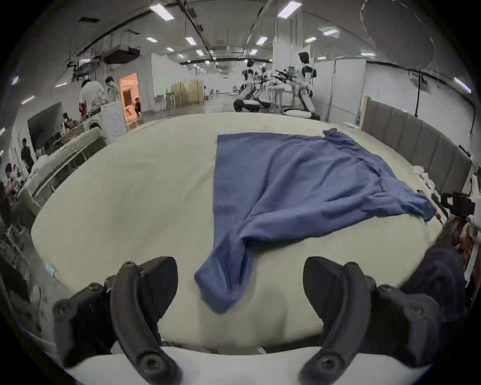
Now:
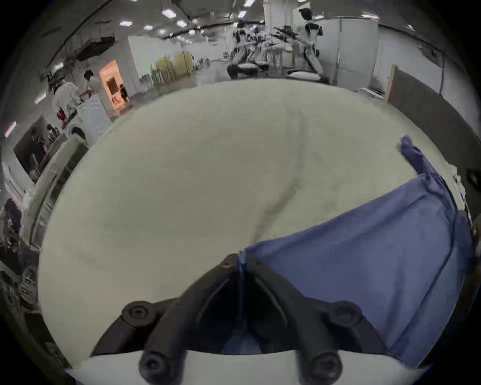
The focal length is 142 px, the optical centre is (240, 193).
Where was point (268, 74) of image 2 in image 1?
[268, 110]
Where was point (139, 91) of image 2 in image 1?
[152, 108]
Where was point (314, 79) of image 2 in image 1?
[305, 116]
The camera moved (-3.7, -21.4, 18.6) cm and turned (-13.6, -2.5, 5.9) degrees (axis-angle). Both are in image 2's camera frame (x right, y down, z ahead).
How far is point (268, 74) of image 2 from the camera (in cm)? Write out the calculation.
In image 1: (268, 110)
Lens distortion: too large to triangulate
Estimated depth: about 287.6 cm
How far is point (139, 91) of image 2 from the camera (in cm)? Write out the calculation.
In image 1: (152, 108)
Lens distortion: too large to triangulate
Estimated depth: about 397.6 cm
